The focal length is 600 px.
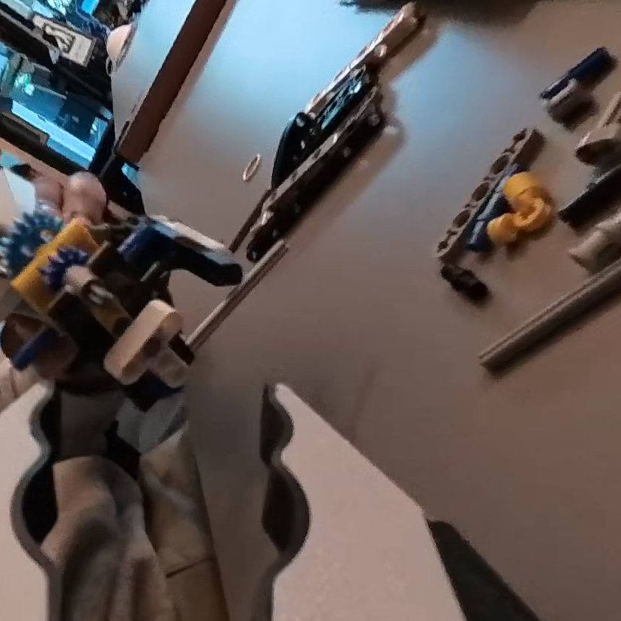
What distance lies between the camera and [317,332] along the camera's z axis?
23.6 cm

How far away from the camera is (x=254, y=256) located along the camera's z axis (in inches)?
12.46

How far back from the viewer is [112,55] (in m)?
1.862

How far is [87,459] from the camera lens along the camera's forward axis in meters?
0.316

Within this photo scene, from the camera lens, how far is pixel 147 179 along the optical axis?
697 mm

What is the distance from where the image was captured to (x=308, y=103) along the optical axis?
34.7cm

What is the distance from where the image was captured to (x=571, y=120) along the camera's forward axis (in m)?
0.190
